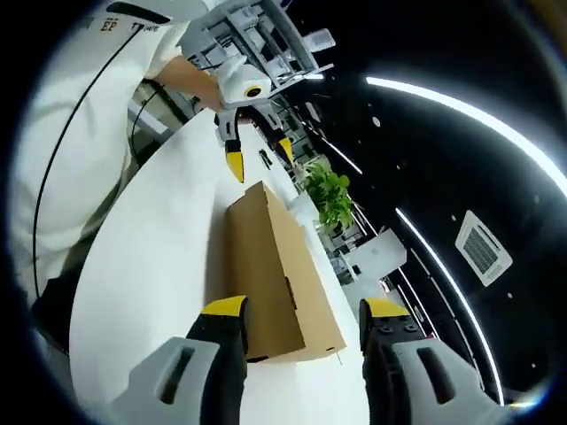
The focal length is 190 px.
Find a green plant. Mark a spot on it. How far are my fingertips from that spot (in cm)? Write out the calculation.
Where the fingertips would meet: pixel (312, 291), depth ≈ 12.8 cm
Green plant: pixel (328, 195), depth ≈ 84.9 cm
Ahead = object depth - fingertip depth = 84.9 - 12.8 = 72.1 cm
Right of the fingertips ≈ 13.1 cm
Down from the fingertips ≈ -14.9 cm
Straight-line distance = sqrt(ahead^2 + right^2 + down^2) = sqrt(72.1^2 + 13.1^2 + (-14.9)^2) = 74.8 cm
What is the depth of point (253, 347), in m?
0.151
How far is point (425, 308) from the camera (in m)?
4.132
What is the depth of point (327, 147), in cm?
508.0
